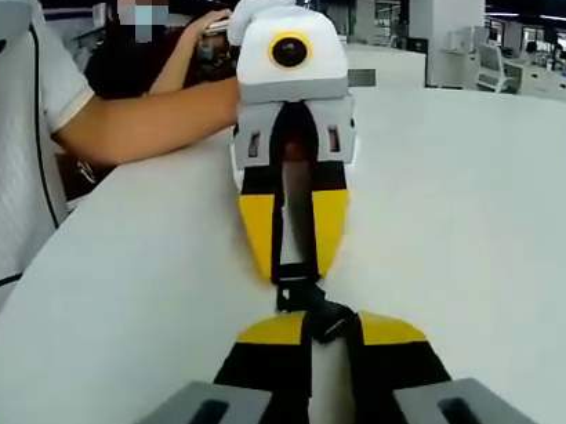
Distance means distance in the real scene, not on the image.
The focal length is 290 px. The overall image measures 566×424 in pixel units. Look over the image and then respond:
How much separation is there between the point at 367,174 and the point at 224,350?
0.635ft

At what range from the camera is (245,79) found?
17.8 centimetres

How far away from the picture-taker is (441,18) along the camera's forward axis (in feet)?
10.620

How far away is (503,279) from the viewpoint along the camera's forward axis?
131mm

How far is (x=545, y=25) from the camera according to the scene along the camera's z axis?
8.714 ft

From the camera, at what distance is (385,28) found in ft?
15.487

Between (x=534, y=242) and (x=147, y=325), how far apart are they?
9.92 inches

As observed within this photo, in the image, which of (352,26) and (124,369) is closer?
(124,369)

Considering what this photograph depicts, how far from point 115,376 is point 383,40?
20.286ft

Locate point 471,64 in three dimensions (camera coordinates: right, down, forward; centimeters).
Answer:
(224.4, -180.6, 268.9)

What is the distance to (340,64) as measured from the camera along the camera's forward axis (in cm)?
17.1

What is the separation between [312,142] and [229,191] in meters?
0.092

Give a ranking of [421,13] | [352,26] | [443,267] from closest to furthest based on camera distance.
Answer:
[443,267], [421,13], [352,26]

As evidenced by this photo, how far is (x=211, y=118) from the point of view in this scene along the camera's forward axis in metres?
0.325

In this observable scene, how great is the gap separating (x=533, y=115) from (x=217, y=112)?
583mm

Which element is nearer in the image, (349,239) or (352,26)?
(349,239)

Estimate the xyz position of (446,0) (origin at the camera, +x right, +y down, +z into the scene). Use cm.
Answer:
(235.9, -323.2, 306.7)

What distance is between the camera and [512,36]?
3404 millimetres

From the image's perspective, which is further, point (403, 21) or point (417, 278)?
point (403, 21)

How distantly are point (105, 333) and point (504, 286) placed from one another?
229 millimetres

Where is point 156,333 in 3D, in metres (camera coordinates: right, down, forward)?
(-0.070, 0.065, 0.137)

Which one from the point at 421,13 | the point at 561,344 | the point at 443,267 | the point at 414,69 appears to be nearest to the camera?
the point at 561,344

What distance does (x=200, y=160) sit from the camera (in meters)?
0.323
